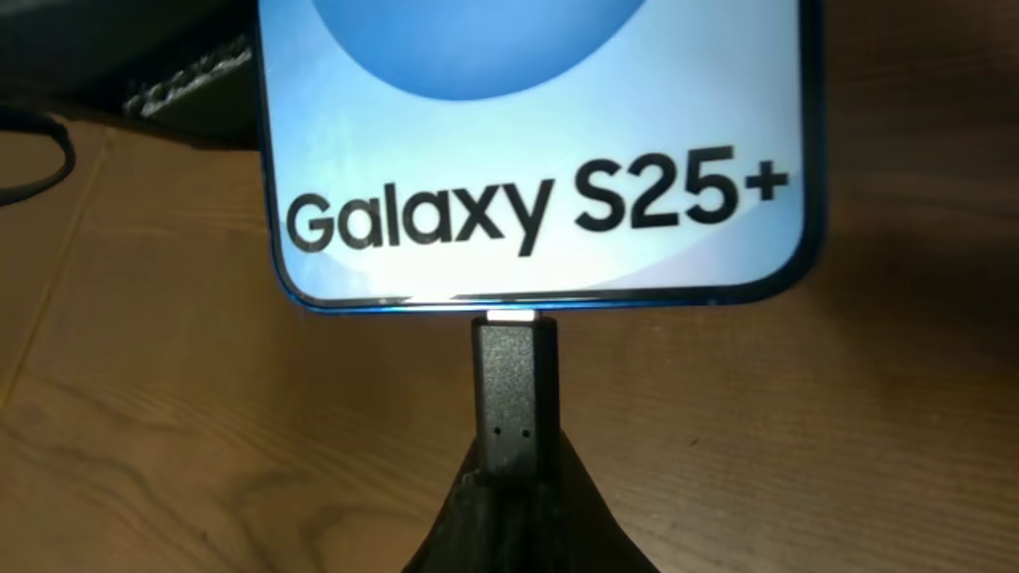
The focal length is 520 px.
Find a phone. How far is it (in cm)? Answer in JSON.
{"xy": [538, 153], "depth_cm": 6.4}
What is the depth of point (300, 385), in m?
0.390
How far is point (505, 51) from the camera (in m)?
0.064
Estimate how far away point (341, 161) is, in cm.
7.2
